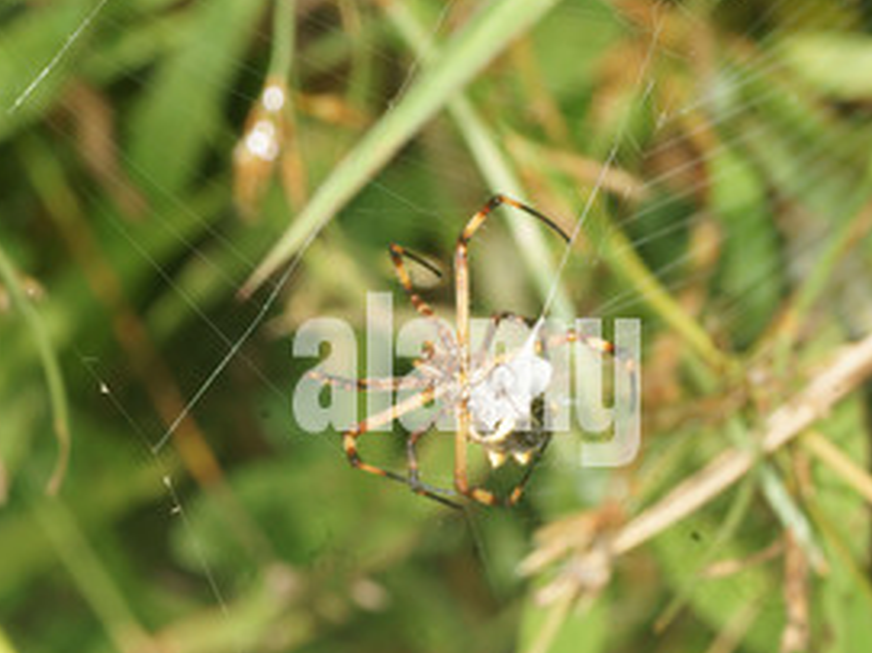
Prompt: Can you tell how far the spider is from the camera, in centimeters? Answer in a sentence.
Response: From the viewpoint of this photo, the spider is 24.1cm away.

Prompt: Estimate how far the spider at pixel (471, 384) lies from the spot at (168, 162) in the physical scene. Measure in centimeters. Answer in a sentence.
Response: The distance separating the spot at (168, 162) and the spider at pixel (471, 384) is roughly 5.6cm.

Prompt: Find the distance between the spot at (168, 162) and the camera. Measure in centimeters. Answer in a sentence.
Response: Relative to the camera, the spot at (168, 162) sits at a depth of 26.5cm.

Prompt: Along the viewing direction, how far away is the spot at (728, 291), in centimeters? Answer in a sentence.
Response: The camera is separated from the spot at (728, 291) by 26.0cm.

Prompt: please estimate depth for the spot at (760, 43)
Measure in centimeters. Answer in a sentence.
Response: In camera coordinates, the spot at (760, 43) has a depth of 26.6cm.

